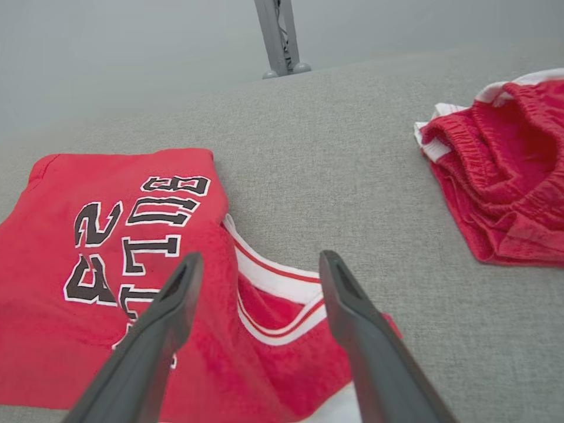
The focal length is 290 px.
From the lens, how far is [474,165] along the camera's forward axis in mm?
191

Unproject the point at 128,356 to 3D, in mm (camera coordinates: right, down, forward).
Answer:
(-34, 32, 61)

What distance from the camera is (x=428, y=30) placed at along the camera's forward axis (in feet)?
1.85

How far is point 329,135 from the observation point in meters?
0.28

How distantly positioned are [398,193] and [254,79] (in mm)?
535

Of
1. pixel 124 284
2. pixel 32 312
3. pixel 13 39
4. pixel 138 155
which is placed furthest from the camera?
pixel 13 39

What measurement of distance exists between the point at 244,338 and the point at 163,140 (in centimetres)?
27.1

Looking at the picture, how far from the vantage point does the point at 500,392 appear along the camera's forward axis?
14.9cm

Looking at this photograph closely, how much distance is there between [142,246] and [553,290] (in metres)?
0.24

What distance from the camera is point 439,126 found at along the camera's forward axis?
8.10 inches

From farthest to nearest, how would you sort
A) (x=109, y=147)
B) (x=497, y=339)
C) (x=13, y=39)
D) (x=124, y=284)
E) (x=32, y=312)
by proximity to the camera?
(x=13, y=39)
(x=109, y=147)
(x=32, y=312)
(x=124, y=284)
(x=497, y=339)

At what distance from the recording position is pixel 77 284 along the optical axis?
0.22m

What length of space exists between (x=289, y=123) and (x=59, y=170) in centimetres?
27.3

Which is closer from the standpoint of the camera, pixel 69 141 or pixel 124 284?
pixel 124 284

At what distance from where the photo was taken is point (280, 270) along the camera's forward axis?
0.654 feet

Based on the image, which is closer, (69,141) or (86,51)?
(69,141)

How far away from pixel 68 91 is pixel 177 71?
0.30m

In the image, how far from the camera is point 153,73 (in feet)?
2.09

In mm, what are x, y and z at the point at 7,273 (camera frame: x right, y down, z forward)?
(-249, 57, 237)

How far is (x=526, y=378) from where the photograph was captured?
0.491 ft

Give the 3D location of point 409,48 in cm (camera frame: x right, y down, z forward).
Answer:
(25.2, -32.4, 59.2)

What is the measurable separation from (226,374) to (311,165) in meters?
0.18

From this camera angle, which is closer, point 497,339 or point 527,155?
point 497,339
